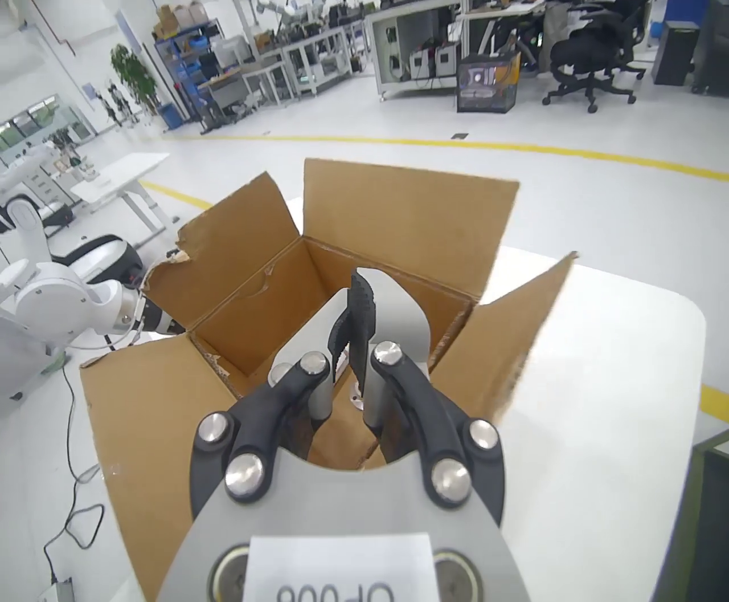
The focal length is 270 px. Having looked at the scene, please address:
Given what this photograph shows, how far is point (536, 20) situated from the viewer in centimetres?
220.7

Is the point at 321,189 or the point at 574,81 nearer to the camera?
the point at 321,189

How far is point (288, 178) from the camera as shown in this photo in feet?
8.171

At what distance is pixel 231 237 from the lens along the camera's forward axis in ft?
1.218

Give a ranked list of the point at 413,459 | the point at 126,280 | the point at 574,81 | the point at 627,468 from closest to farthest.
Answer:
the point at 413,459, the point at 627,468, the point at 126,280, the point at 574,81

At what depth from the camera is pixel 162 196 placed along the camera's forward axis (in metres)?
3.064

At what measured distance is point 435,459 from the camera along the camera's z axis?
2.32 inches

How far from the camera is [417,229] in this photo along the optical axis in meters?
0.315

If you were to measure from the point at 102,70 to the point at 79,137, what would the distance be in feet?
4.260

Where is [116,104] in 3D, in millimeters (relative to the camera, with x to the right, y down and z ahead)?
(-4425, -3473, 4801)

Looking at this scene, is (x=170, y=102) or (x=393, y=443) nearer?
(x=393, y=443)

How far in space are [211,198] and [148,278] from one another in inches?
108.12

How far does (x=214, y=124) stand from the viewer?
4.569 metres

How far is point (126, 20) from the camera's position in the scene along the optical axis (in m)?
3.772

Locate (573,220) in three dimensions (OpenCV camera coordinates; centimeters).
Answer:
(111.8, -34.5, 130.9)

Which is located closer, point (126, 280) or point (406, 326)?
point (406, 326)

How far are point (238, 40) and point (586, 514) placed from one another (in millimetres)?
6094

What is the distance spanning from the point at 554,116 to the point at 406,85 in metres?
1.657

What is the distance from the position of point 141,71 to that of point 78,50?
1322 millimetres

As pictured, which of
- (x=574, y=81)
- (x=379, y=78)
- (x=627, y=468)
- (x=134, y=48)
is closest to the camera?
(x=627, y=468)

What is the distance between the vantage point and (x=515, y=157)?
1.791 metres

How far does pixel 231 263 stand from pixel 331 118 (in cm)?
359.2

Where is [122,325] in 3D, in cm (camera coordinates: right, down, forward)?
(-32.9, 5.2, 38.2)
